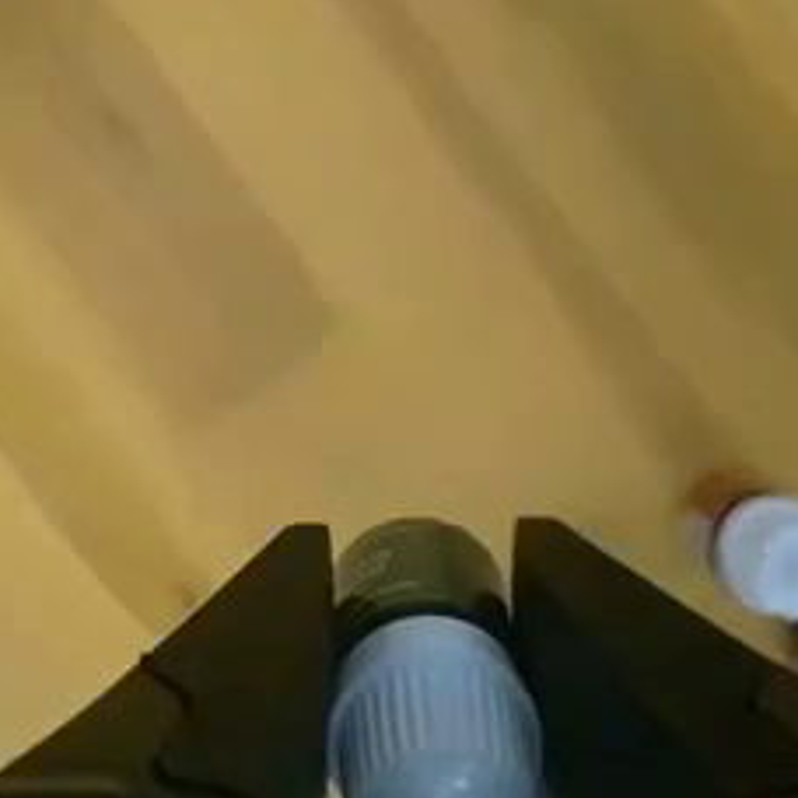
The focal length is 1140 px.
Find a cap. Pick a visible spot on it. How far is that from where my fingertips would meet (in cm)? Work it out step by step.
Where the fingertips would meet: at (436, 580), depth ~ 11.0 cm
Cap: at (785, 565), depth ~ 16.6 cm
Ahead = object depth - fingertip depth = 16.6 - 11.0 = 5.6 cm
Right of the fingertips ~ 5.7 cm
Down from the fingertips ~ 0.8 cm
Total distance = sqrt(ahead**2 + right**2 + down**2) = sqrt(5.6**2 + 5.7**2 + 0.8**2) = 8.0 cm
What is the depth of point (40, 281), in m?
0.22
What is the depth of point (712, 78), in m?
0.21
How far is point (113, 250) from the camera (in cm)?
21.6
